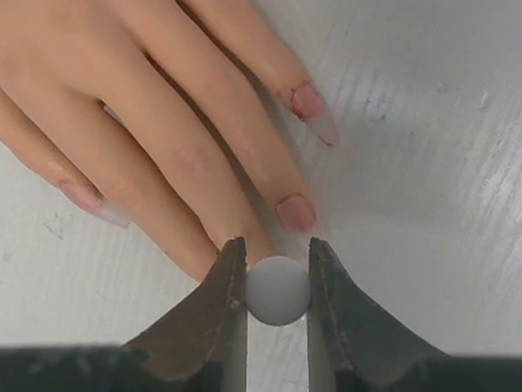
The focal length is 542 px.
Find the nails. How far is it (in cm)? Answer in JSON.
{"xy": [297, 212], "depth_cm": 15.8}
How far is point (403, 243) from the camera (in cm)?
16.2
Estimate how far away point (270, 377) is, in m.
0.179
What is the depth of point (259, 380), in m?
0.180
